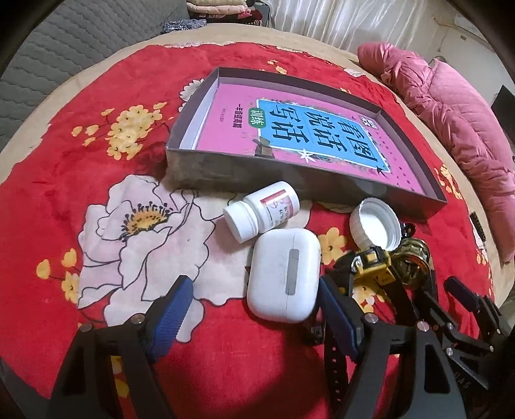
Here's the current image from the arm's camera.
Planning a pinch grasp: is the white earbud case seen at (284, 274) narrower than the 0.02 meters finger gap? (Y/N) N
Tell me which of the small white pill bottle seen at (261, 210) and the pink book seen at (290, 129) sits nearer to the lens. the small white pill bottle
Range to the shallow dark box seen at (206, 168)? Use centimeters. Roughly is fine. about 13 centimeters
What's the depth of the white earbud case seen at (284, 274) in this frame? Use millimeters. about 109 millimeters
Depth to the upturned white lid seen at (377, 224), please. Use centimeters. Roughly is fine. about 15 centimeters
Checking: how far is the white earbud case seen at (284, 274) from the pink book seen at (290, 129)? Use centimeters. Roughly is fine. about 17 centimeters
